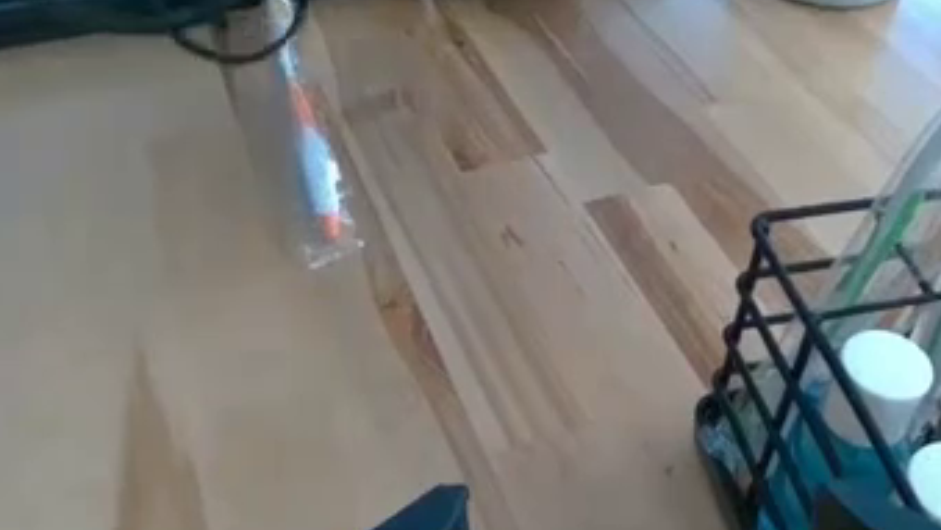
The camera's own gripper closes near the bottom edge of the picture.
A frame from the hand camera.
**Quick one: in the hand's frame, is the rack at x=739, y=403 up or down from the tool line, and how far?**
Move 5.8cm down.

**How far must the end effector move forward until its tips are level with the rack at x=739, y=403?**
Close to 16.8cm.

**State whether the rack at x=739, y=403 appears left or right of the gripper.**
Pretty sure it's right.

